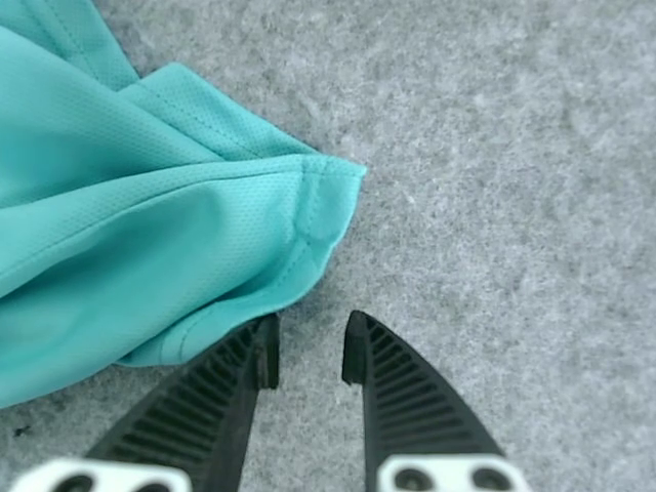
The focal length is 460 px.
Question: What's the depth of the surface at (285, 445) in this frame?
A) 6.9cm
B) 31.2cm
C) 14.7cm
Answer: C)

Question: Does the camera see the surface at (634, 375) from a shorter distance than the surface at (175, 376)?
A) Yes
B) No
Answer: B)

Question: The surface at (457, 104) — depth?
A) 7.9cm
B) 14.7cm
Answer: B)

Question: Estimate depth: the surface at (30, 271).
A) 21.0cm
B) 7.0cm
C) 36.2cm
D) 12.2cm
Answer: D)

